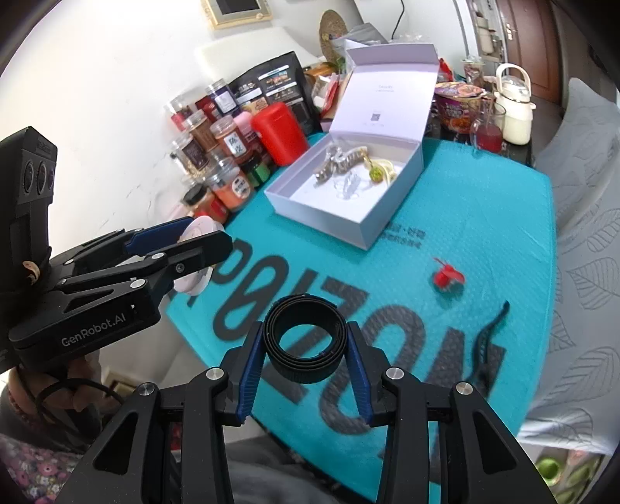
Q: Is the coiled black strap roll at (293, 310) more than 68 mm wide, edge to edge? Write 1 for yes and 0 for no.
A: 0
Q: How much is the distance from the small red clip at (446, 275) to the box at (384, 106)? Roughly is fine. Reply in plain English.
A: distance from the small red clip at (446, 275) to the box at (384, 106) is roughly 370 mm
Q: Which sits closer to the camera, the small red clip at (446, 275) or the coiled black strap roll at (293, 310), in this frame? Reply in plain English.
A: Out of the small red clip at (446, 275) and the coiled black strap roll at (293, 310), closest to the camera is the coiled black strap roll.
